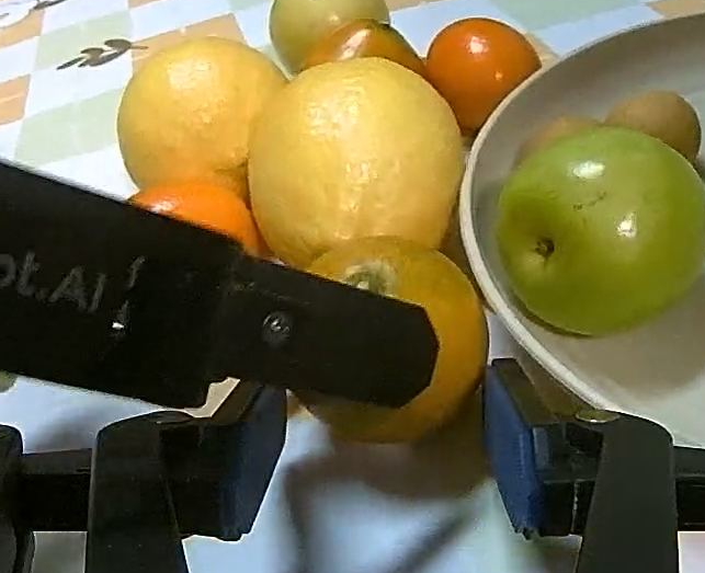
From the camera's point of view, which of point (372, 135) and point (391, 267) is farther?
point (372, 135)

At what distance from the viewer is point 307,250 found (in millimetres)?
196

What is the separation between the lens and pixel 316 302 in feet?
0.423

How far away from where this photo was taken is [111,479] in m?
0.085

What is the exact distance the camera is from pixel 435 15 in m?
0.358

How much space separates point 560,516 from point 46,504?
0.063 metres

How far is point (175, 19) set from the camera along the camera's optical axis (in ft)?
1.363

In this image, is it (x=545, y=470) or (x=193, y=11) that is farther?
(x=193, y=11)

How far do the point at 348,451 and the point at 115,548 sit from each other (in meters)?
0.114

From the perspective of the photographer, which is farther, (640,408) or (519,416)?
(640,408)

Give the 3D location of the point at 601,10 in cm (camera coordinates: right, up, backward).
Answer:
(10.9, 12.0, -33.3)

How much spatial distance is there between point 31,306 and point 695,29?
9.71 inches

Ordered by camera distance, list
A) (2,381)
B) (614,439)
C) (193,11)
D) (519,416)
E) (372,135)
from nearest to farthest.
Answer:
1. (614,439)
2. (519,416)
3. (372,135)
4. (2,381)
5. (193,11)

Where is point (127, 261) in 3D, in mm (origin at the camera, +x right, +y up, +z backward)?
(-23, 2, -80)

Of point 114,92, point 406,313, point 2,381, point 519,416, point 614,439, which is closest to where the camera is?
point 614,439

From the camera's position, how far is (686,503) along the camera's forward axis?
0.087 meters

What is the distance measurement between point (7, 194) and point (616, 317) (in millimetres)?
134

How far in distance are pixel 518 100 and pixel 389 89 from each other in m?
0.052

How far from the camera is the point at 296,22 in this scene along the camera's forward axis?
0.293 meters

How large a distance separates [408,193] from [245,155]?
0.059 meters

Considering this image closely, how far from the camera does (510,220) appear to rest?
18.3cm

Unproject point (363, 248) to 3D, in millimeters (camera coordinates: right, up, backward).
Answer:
(2, 8, -166)

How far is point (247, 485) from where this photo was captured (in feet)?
0.350
